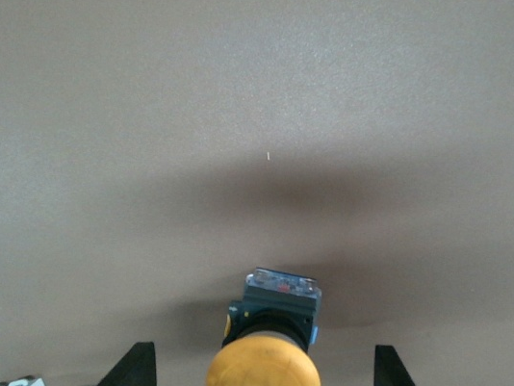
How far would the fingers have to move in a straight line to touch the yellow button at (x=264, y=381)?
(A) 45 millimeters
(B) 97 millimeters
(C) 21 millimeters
A
